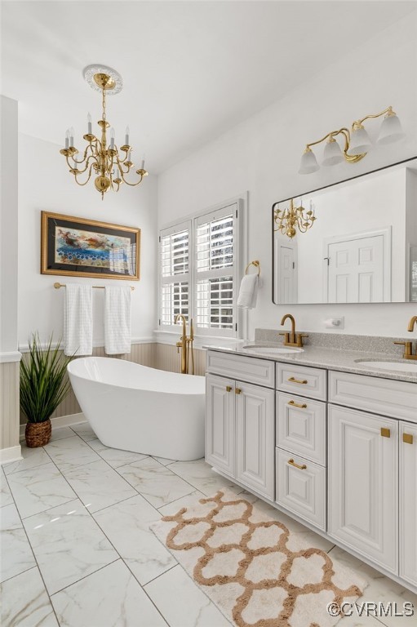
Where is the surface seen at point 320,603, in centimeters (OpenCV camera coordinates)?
(44, 115, 133)

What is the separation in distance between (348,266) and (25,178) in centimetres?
292

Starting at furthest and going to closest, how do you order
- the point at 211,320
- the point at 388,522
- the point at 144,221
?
1. the point at 144,221
2. the point at 211,320
3. the point at 388,522

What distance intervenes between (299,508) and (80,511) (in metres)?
1.22

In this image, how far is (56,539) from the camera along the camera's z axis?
1.69 metres

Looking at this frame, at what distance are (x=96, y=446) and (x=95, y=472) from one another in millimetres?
476

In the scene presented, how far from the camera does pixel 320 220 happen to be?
225cm

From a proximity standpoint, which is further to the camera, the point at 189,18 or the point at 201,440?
the point at 201,440

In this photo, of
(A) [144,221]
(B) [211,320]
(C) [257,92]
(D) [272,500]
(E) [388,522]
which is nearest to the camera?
(E) [388,522]

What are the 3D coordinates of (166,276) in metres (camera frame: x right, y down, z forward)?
(-0.48, -0.43, 3.86)

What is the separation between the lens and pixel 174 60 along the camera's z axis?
217cm

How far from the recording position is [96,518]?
185cm

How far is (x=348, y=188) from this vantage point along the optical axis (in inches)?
81.8

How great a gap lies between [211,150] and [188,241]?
2.92 ft

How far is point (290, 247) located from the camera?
245cm

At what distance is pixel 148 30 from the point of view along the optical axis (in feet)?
6.39

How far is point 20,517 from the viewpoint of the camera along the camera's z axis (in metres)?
1.87

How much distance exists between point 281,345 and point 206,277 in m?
1.18

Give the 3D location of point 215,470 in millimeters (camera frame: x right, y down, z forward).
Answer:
(51, 1081, 2299)

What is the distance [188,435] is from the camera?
2.51 meters

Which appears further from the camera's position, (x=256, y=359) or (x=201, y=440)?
(x=201, y=440)

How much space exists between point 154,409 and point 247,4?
8.37 ft
